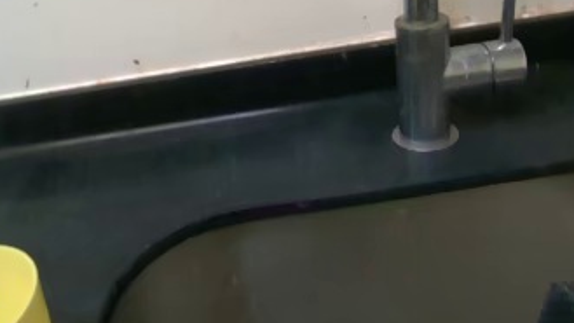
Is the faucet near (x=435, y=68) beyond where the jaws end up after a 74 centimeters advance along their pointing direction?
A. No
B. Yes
A. No
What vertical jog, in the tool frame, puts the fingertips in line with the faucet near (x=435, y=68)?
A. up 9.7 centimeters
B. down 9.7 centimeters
B. down 9.7 centimeters
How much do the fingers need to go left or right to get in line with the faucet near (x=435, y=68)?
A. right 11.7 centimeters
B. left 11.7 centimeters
A. right 11.7 centimeters
